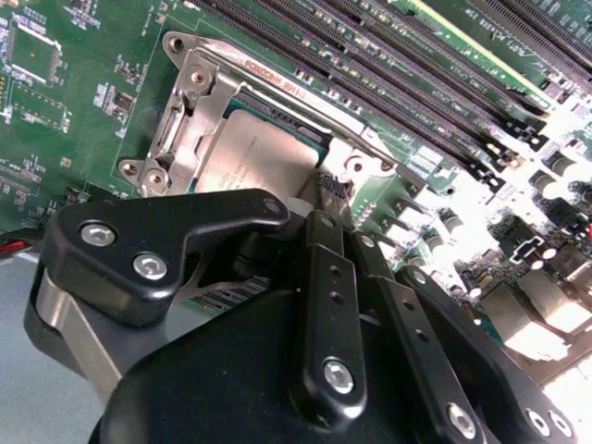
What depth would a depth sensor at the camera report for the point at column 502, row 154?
14.1 cm
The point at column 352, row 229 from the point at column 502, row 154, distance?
6.7 cm
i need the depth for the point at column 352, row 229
13.2 cm
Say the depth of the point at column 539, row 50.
12.9 cm
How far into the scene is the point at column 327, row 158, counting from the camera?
14.5 cm
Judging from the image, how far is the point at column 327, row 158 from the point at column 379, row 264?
5.1 cm
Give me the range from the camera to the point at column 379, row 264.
11.5 cm
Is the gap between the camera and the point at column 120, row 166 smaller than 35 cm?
Yep
